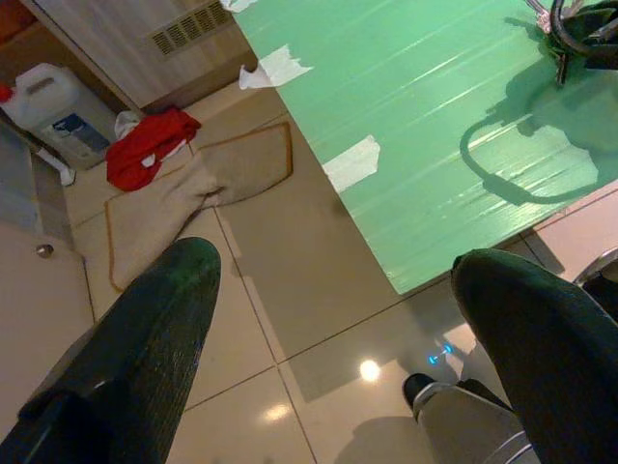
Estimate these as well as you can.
(1) Which one is closer up, point (108,158) or point (497,43)?
Solution: point (497,43)
(2) How distant is point (525,220) from point (224,404)? Spell it out.
Solution: sixty-nine centimetres
(3) Quick one: depth of point (272,239)? Spell it out.
Solution: eighty-nine centimetres
(4) depth from camera for point (599,314)
Spell it out.
Solution: seven centimetres
(5) Point (243,306) is how far from the camera? Spell it out.
Solution: eighty-five centimetres
(6) Which is the far one, point (224,404) or point (525,220)?
Solution: point (224,404)
